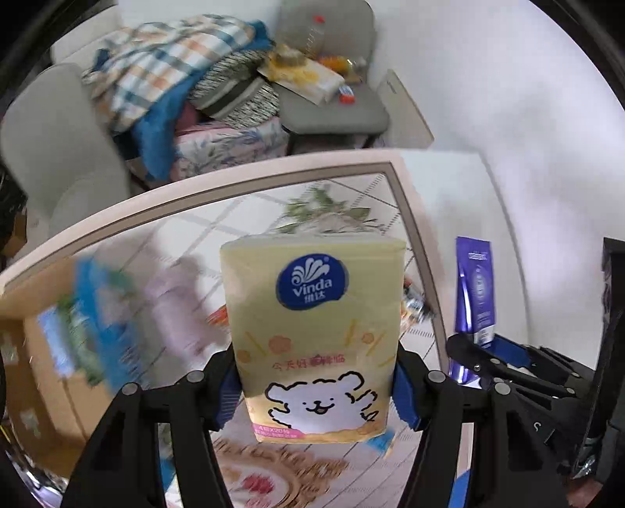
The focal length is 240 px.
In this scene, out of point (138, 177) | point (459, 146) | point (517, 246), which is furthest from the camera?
point (138, 177)

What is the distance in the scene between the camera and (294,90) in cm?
63.3

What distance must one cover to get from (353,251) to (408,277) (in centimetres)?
26.6

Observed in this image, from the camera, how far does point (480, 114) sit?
39.9 cm

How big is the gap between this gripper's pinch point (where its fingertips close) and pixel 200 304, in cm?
17.8

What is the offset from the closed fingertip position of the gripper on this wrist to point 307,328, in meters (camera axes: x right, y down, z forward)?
(-0.002, -0.014, -0.051)

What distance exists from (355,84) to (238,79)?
1.469 ft

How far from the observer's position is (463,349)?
0.502 feet

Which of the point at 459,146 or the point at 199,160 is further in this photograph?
the point at 199,160

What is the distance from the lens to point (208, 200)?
0.886ft

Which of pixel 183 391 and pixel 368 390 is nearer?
pixel 183 391

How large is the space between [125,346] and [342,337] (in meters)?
0.219

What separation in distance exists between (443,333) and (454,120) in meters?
0.566

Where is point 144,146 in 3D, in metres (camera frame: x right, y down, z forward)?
(-0.520, -0.364, 0.526)

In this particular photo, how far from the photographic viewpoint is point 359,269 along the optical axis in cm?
7.6

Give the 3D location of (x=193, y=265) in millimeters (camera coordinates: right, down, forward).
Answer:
(-142, 0, 255)

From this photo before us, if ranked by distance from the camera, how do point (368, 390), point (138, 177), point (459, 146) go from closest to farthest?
point (368, 390) < point (459, 146) < point (138, 177)

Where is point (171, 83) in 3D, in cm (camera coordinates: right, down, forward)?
(-38.9, -49.4, 41.8)

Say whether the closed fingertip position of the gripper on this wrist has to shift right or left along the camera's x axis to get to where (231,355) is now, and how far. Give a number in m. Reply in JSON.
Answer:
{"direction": "left", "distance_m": 0.034}

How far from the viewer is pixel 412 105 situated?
607mm

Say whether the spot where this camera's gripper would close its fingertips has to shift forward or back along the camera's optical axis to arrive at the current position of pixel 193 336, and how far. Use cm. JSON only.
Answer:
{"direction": "forward", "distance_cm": 11.3}

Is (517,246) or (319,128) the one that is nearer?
(517,246)

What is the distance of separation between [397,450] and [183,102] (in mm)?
920

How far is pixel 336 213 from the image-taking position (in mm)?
306

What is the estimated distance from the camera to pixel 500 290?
366 mm

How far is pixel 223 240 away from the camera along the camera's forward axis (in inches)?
10.55

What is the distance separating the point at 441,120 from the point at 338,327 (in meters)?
0.732
